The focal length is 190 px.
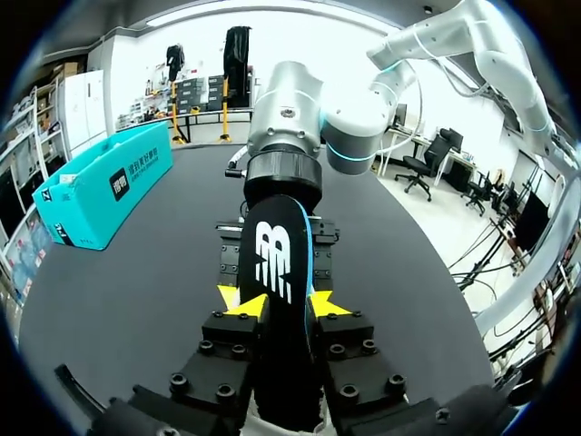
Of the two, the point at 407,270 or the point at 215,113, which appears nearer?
the point at 407,270

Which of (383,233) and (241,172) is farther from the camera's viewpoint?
(383,233)

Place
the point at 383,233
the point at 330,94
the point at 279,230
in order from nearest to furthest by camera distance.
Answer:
the point at 279,230
the point at 330,94
the point at 383,233

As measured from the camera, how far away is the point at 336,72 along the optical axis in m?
2.137

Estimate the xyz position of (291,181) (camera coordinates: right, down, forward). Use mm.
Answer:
(2, -31, 140)

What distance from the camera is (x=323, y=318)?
83mm

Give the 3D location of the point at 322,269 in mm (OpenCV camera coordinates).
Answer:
(36, 49, 199)

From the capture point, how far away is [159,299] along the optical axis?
205 millimetres

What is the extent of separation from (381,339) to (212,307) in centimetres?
22.1

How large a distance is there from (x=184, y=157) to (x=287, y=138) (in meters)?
0.565

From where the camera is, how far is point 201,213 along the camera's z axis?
14.09 inches

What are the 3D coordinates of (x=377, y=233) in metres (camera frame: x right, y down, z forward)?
(0.178, 0.022, 0.358)

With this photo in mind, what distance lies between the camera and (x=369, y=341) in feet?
0.215

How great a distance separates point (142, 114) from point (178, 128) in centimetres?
73.1

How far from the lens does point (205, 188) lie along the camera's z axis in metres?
0.434

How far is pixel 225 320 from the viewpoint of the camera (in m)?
0.078

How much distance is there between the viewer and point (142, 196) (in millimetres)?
379

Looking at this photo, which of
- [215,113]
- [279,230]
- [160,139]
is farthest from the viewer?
[215,113]

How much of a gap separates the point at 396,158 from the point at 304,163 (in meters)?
3.655

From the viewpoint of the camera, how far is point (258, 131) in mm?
205

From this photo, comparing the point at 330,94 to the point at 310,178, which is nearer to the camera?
the point at 310,178

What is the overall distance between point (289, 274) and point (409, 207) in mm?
2470

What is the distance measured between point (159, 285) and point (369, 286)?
31.2cm
